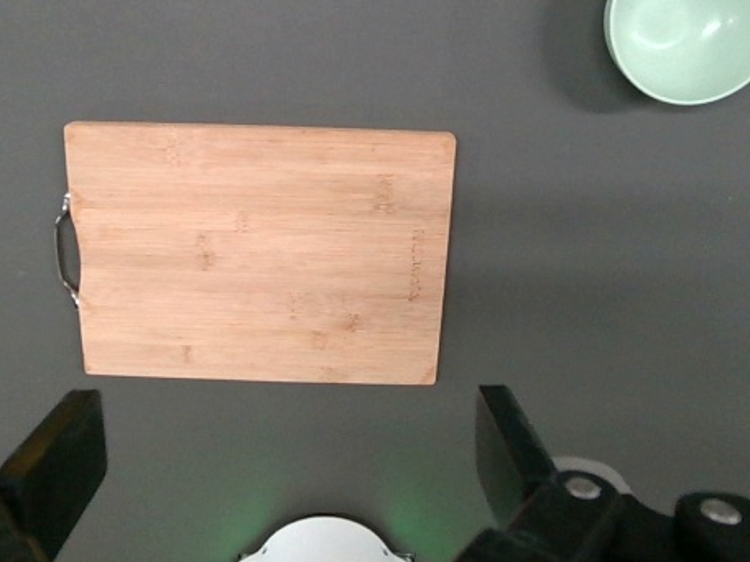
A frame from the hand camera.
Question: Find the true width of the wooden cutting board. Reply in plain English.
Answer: I'd put it at 32.3 cm.

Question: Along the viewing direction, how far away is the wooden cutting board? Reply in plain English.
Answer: I'd say 56.3 cm.

